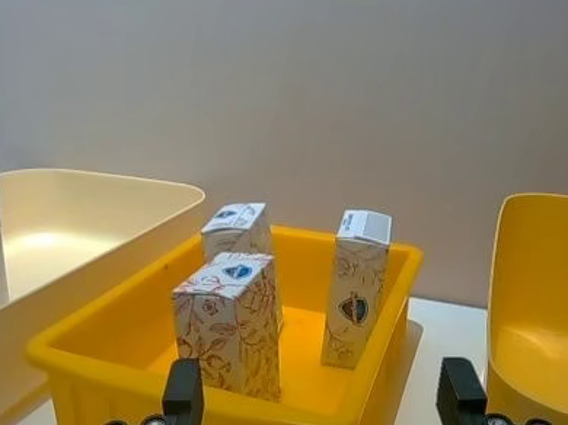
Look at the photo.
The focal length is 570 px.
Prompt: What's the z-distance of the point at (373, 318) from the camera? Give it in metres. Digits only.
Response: 0.382

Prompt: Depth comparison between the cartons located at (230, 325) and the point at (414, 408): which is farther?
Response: point at (414, 408)

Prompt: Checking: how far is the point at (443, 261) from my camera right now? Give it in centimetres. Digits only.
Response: 51.4

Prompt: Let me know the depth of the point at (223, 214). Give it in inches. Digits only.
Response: 16.1

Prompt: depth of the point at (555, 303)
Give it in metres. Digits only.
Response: 0.446

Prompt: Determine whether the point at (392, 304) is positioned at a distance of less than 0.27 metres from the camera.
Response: No.

